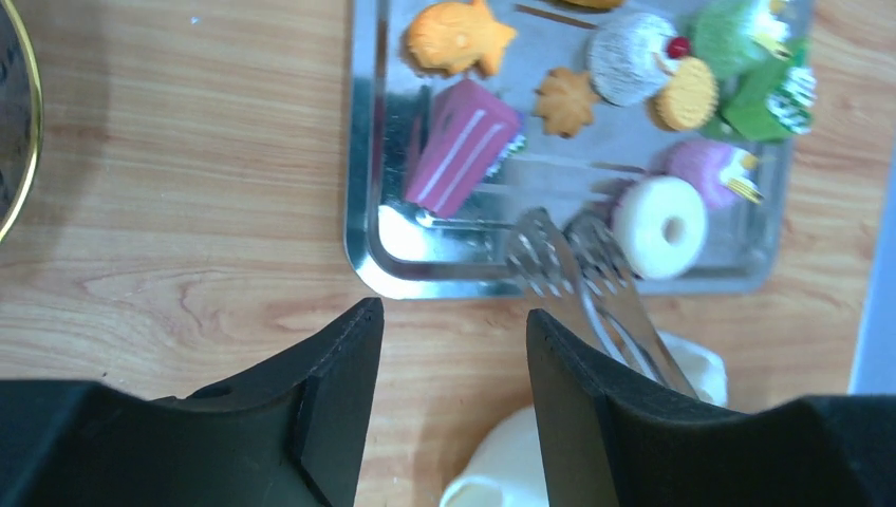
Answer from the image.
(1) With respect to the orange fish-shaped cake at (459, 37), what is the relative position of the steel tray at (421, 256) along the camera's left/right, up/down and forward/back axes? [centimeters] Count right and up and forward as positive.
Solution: -2.2, -11.6, 2.5
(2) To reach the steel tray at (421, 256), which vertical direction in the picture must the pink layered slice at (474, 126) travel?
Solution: down
